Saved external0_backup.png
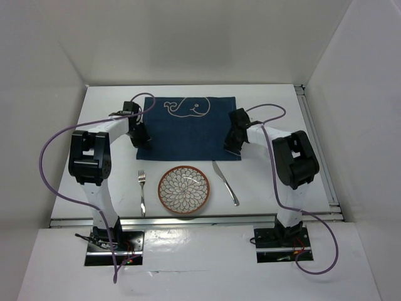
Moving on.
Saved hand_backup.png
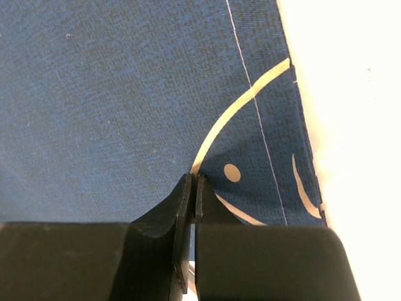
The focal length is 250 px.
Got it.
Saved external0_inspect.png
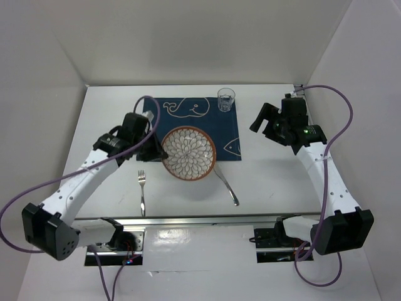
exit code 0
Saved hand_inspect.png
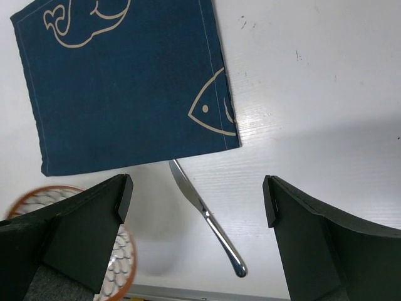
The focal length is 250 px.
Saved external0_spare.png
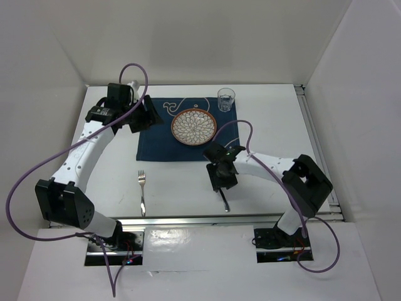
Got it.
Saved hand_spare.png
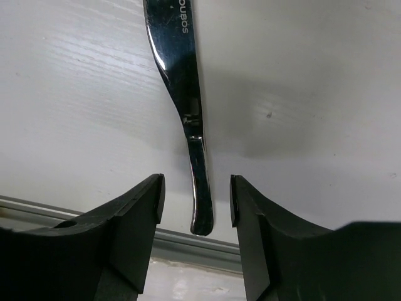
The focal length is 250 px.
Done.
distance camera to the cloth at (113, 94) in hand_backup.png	14.1 cm
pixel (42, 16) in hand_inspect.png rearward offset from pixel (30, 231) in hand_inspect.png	43.0 cm
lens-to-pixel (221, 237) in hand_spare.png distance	22.3 cm
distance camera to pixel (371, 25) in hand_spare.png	11.0 cm
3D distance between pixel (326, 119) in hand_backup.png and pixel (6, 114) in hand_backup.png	21.9 cm
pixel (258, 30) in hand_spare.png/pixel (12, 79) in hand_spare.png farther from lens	pixel (12, 79) in hand_spare.png
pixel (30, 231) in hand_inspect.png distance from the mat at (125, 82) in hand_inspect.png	39.7 cm
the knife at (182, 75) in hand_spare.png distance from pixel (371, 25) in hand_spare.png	9.0 cm
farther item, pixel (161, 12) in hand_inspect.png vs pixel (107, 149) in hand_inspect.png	pixel (107, 149) in hand_inspect.png
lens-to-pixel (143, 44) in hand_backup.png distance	12.1 cm
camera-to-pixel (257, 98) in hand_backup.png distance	11.3 cm
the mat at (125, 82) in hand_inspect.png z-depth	43.0 cm
